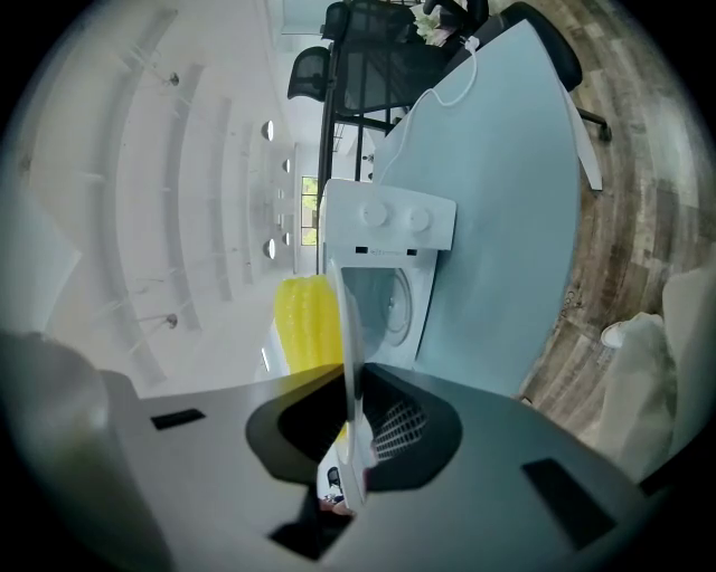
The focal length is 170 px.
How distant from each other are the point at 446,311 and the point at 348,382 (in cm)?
32.2

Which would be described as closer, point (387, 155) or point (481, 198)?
point (481, 198)

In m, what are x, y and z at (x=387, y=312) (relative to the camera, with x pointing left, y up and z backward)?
(-0.090, -0.092, -0.520)

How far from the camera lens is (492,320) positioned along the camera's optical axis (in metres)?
0.235

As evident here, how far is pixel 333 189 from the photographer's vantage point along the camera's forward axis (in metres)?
0.230

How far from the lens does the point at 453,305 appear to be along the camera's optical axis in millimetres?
324

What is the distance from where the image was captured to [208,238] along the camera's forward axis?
314.4cm

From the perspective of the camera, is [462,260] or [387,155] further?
[387,155]

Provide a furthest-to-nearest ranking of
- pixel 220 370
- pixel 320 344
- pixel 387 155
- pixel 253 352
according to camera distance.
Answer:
pixel 253 352
pixel 220 370
pixel 387 155
pixel 320 344

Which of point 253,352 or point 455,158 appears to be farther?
point 253,352

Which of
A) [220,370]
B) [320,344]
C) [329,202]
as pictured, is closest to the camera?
[320,344]

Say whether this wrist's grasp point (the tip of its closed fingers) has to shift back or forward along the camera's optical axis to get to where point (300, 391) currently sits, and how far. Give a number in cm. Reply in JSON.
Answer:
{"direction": "back", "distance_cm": 4.0}

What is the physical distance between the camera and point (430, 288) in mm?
370

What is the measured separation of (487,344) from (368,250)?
0.884ft

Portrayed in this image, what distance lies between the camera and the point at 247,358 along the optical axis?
272.2cm

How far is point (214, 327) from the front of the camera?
3109 mm

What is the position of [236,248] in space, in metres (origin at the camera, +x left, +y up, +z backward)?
(3.625, 1.015, -4.353)

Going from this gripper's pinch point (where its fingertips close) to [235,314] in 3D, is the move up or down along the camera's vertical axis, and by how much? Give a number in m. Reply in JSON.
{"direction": "down", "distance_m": 0.768}

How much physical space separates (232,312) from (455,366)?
16.476ft

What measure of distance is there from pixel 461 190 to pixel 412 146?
10.47 inches

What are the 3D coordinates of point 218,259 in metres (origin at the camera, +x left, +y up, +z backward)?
(3.587, 0.589, -3.604)

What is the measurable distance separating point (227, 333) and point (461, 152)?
443.6 centimetres

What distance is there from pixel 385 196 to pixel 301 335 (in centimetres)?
23.8

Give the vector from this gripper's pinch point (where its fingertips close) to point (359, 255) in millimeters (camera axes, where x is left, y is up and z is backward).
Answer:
(-8, 103, -197)

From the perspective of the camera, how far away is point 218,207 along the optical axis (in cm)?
334.2

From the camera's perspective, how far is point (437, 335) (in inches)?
14.47

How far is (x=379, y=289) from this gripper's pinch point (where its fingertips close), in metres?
0.454
